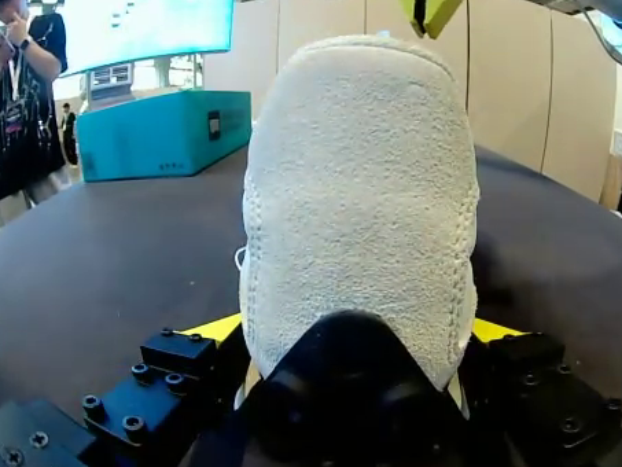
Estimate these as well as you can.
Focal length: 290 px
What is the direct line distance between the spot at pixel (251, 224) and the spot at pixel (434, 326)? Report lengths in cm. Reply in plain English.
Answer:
The distance separating the spot at pixel (251, 224) and the spot at pixel (434, 326) is roughly 5.8 centimetres.
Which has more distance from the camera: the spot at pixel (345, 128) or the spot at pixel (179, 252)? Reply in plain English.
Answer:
Out of the spot at pixel (179, 252) and the spot at pixel (345, 128), the one further from the camera is the spot at pixel (179, 252).
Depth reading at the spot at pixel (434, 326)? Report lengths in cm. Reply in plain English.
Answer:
The camera sees the spot at pixel (434, 326) at a depth of 7.1 centimetres.
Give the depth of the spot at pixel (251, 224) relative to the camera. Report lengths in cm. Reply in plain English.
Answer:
The spot at pixel (251, 224) is at a depth of 8.1 centimetres.
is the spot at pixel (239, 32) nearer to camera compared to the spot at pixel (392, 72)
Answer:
no
